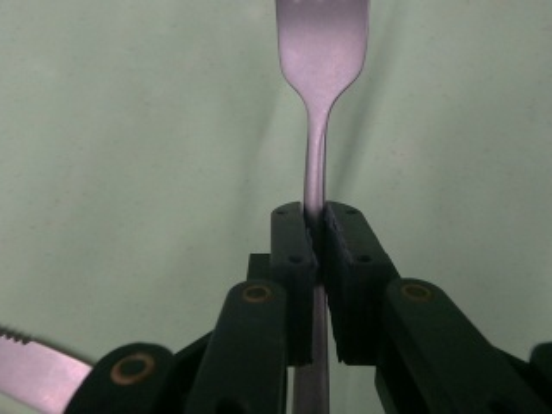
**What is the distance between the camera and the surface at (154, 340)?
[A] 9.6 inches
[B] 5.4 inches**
B

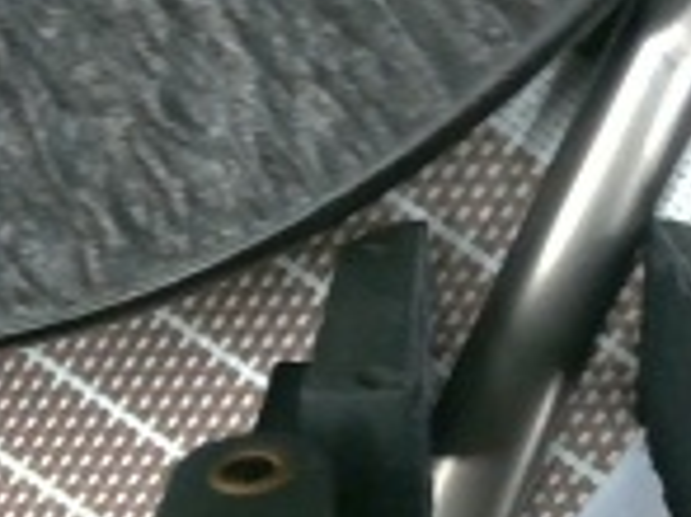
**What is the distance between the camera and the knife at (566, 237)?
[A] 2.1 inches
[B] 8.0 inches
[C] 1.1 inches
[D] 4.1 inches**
D

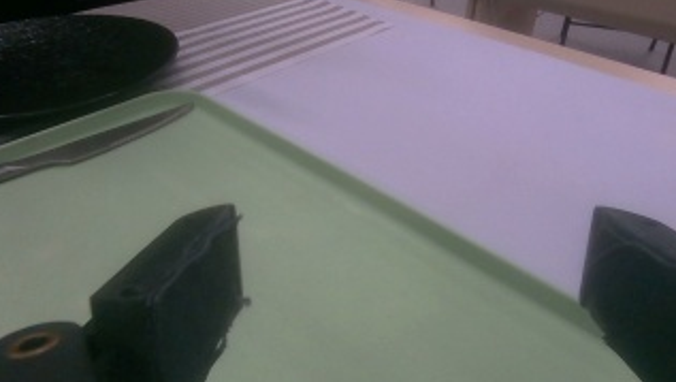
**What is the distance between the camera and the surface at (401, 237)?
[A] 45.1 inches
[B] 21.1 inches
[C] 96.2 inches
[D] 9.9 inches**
D

